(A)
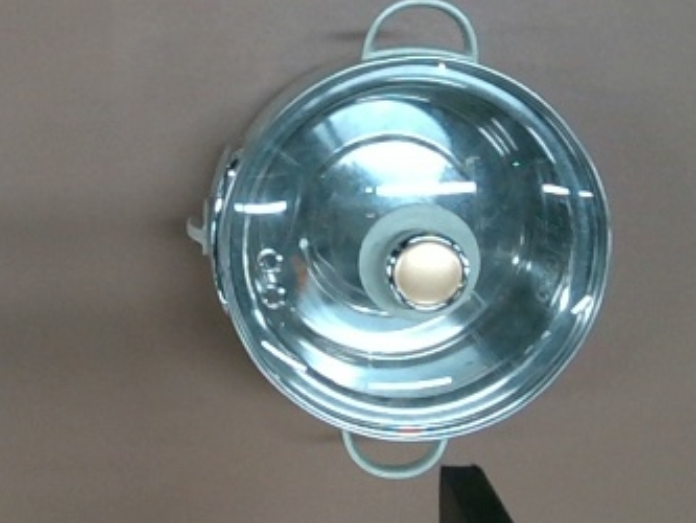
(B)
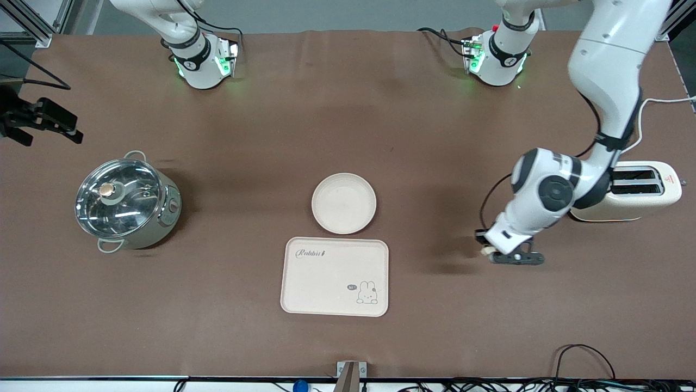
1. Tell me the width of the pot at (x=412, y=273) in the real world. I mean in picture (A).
Approximately 9.4 in
